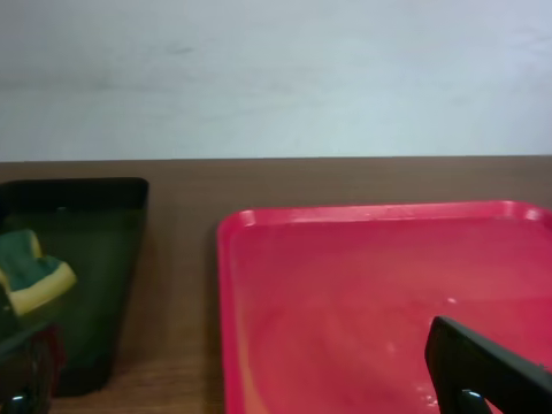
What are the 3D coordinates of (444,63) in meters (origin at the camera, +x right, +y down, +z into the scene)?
(0.261, -0.223, 0.600)

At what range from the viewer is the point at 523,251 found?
1.439 feet

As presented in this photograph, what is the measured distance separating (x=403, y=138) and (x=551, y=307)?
0.360m

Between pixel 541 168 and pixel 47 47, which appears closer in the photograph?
pixel 47 47

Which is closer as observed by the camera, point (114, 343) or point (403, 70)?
point (114, 343)

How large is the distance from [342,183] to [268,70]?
0.202 metres

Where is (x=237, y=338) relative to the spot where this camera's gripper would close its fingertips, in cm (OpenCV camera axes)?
(-2.3, 7.3, 20.5)

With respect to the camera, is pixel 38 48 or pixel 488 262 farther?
pixel 38 48

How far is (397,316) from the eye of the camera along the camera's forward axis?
0.338 meters

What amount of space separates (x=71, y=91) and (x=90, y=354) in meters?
0.418

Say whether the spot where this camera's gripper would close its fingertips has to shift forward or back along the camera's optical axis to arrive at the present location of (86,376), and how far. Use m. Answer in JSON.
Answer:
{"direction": "forward", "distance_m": 0.146}

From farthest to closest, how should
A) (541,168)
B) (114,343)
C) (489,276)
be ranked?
(541,168), (489,276), (114,343)

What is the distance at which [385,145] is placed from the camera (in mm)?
653

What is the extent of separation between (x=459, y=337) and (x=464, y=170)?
2.003 feet

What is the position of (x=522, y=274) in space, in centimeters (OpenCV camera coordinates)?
(25.2, 6.9, 40.1)

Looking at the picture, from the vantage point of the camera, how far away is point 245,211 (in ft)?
1.462

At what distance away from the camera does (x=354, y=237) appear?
0.439 m

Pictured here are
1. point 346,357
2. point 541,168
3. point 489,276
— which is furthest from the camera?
point 541,168

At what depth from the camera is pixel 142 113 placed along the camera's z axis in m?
0.565

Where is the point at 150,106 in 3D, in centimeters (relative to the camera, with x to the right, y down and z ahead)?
(-19.4, -15.5, 56.2)

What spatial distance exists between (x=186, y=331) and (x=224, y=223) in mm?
143

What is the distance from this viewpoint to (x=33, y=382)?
0.262 feet

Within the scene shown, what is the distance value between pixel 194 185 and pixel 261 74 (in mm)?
198

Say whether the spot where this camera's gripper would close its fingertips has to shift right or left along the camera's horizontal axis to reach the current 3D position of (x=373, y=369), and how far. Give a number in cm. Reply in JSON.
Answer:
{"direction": "right", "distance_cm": 8.2}

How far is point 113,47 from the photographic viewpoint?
1.689ft

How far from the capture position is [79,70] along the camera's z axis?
0.522 metres

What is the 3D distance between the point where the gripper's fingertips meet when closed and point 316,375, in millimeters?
209
